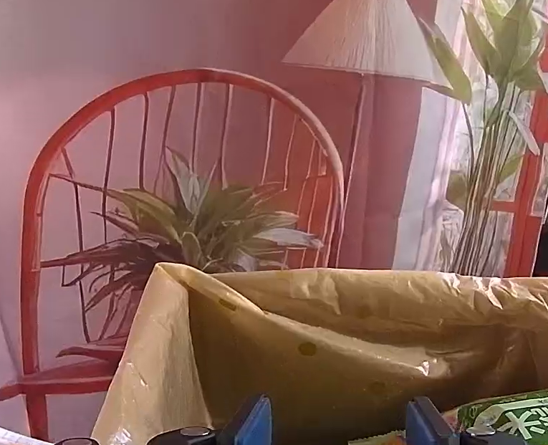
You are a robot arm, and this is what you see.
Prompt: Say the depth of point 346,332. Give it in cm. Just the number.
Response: 31.1

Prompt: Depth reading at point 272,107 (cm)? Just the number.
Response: 61.4

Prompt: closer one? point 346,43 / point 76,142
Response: point 76,142

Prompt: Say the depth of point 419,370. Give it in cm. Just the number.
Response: 30.8

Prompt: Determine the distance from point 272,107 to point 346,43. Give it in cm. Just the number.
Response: 12.5

